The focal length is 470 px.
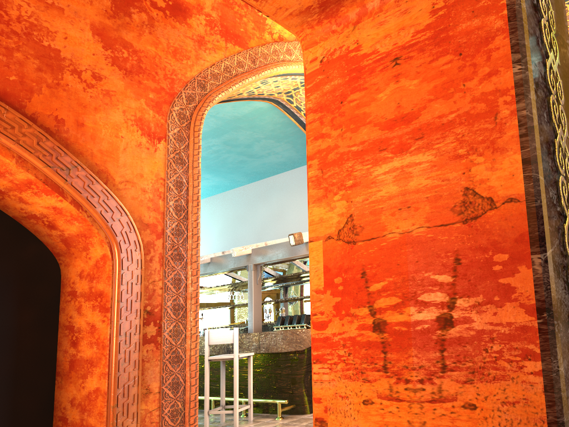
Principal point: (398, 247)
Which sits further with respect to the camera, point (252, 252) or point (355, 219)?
point (252, 252)

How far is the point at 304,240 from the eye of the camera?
6946 mm

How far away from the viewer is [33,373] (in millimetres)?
3671

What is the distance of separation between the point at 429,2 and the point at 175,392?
335cm

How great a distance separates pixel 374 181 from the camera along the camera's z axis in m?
2.07

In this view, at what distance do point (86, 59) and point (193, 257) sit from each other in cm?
167

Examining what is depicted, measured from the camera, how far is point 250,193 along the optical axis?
10.3 meters

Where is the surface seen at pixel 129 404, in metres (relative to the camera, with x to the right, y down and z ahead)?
(-1.93, 1.14, 3.43)

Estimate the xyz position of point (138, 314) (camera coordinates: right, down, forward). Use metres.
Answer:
(-1.95, 0.50, 3.56)

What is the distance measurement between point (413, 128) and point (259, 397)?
641 cm

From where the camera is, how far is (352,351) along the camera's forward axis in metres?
2.05

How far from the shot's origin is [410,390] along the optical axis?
1.87m

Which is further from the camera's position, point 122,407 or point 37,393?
point 37,393

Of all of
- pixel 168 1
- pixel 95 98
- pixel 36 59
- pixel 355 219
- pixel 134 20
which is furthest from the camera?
pixel 168 1

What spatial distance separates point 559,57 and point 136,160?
3221 millimetres

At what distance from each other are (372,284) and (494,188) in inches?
25.8

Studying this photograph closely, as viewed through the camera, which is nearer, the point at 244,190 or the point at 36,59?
the point at 36,59

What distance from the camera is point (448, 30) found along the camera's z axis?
6.36 feet

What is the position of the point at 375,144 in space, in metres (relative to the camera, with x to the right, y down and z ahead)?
(-0.11, -0.46, 2.09)

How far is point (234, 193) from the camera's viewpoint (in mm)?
10581

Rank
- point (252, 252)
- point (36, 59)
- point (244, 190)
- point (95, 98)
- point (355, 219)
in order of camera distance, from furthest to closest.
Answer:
point (244, 190)
point (252, 252)
point (95, 98)
point (36, 59)
point (355, 219)

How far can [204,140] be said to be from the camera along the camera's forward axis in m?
7.87

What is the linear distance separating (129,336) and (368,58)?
107 inches
